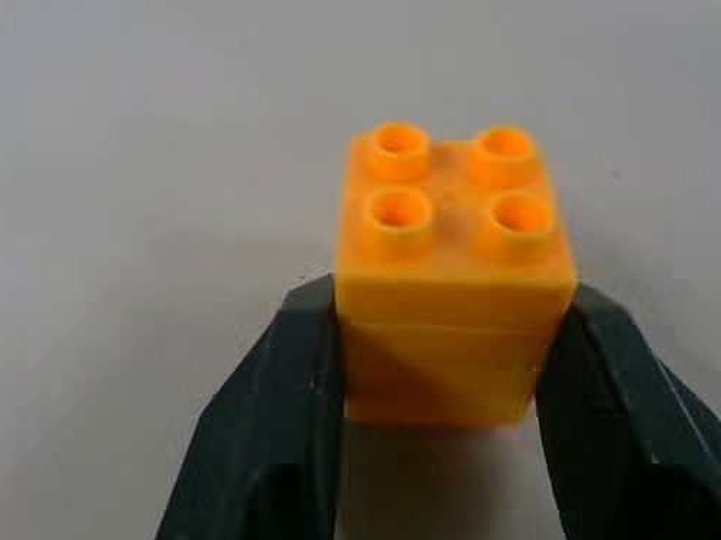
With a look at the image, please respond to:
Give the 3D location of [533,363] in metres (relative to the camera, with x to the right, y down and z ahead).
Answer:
(0.026, 0.014, 0.084)

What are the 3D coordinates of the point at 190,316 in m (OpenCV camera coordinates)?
(-0.033, 0.009, 0.112)

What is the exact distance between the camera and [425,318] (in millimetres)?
79

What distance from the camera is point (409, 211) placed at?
8.0cm

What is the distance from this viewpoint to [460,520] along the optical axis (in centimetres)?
8.6

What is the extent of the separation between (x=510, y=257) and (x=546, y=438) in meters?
0.03

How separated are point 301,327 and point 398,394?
2.5 centimetres

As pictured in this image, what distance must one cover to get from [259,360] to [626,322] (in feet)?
0.15

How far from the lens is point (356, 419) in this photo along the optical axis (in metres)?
0.09

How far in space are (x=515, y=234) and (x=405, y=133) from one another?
0.03 metres

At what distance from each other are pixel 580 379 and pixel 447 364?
0.067ft

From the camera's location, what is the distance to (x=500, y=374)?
0.09 m

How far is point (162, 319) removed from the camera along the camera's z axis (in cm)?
11.2

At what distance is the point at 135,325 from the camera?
0.11 meters

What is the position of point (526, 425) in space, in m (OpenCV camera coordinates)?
(0.028, 0.026, 0.095)

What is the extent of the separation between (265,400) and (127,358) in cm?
5.2

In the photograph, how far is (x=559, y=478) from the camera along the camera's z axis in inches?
3.04

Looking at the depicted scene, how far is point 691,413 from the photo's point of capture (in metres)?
0.06

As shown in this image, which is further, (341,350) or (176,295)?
(176,295)
